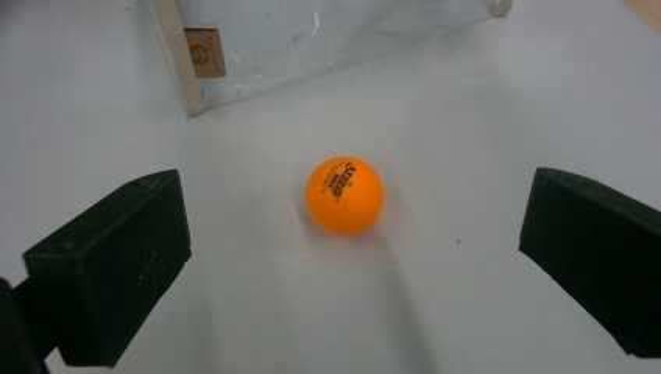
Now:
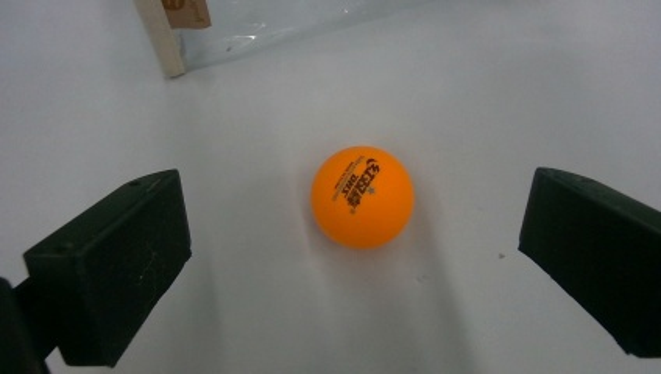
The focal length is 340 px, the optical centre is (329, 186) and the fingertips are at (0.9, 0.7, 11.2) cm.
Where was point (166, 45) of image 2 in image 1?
[190, 90]
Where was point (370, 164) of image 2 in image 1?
[348, 166]
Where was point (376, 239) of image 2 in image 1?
[356, 223]
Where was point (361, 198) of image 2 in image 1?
[343, 190]
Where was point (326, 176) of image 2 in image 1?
[316, 178]
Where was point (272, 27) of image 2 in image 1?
[272, 76]
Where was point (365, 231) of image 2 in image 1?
[347, 216]
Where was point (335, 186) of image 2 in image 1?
[323, 183]
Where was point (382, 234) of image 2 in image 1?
[360, 219]
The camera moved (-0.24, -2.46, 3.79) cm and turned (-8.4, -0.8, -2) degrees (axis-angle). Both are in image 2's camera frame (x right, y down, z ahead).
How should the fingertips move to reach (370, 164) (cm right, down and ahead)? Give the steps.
Same point in image 1: (348, 166)
Lens distortion: small
Corrected for the turn = (348, 166) rotated by (8.4, 0.8, 2) degrees = (355, 116)
Parallax in y = 116 - 164 = -48 px
Pixels from centre = 116 - 186 = -70 px
Depth = (focal length * move down - pixels from centre * move ahead) / parallax = (340 * (-2.46) - (-70) * 3.79) / (-48) = (-836.4 - (-265.3)) / (-48) = -571.1 / (-48) = 11.9 cm
Right of the camera = (x - centre x) * depth / focal length = (370 - 329) * 11.9 / 340 = 1.4 cm
Down from the camera = (y - centre y) * depth / focal length = (164 - 186) * 11.9 / 340 = -0.8 cm
Offset = (right, down, depth) - fingertips = (1.4, -0.8, 11.9) - (0.9, 0.7, 11.2) = (0.5, -1.5, 0.7) cm
Between the fingers? maybe
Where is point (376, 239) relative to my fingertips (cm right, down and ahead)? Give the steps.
Same point in image 1: (356, 223)
Lens distortion: small
Corrected for the turn = (356, 223) rotated by (8.4, 0.8, 2) degrees = (360, 174)
Parallax in y = 174 - 239 = -65 px
Pixels from centre = 174 - 186 = -12 px
Depth = (focal length * move down - pixels from centre * move ahead) / parallax = (340 * (-2.46) - (-12) * 3.79) / (-65) = (-836.4 - (-45.48)) / (-65) = -790.92 / (-65) = 12.2 cm
Right of the camera = (x - centre x) * depth / focal length = (376 - 329) * 12.2 / 340 = 1.7 cm
Down from the camera = (y - centre y) * depth / focal length = (239 - 186) * 12.2 / 340 = 1.9 cm
Offset = (right, down, depth) - fingertips = (1.7, 1.9, 12.2) - (0.9, 0.7, 11.2) = (0.8, 1.2, 1.0) cm
Between the fingers? maybe
